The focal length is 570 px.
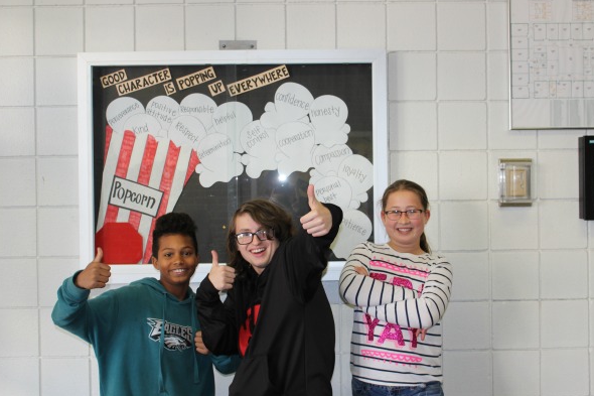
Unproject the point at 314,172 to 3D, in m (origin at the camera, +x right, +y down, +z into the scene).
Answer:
(0.06, -0.09, 2.03)

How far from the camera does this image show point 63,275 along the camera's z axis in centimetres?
204

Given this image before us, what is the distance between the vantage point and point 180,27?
2.04m

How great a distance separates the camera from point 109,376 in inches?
61.6

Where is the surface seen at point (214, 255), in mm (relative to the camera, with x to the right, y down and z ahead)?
(-223, 156, 1558)

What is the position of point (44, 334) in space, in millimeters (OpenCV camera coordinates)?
(-896, 483, 2036)

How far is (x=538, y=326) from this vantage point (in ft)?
6.71

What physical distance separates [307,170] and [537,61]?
0.91 meters

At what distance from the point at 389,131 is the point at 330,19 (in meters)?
0.45

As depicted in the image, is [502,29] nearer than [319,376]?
No

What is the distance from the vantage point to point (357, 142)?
6.64 ft

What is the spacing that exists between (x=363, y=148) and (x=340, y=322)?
2.05 feet

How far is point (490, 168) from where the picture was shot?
2049 mm

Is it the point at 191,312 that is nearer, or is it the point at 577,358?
the point at 191,312

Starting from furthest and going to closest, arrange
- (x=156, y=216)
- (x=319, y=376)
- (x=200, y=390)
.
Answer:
(x=156, y=216) > (x=200, y=390) > (x=319, y=376)

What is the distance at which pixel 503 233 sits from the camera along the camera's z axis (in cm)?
205

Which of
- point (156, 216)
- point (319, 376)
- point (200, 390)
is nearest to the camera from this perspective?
point (319, 376)

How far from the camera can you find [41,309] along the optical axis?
204cm

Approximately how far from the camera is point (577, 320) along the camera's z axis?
80.8 inches

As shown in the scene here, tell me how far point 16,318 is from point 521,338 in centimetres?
180

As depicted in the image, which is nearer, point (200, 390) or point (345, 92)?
point (200, 390)

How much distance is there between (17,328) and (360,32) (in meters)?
1.61

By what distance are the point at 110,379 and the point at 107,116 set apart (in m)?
0.93
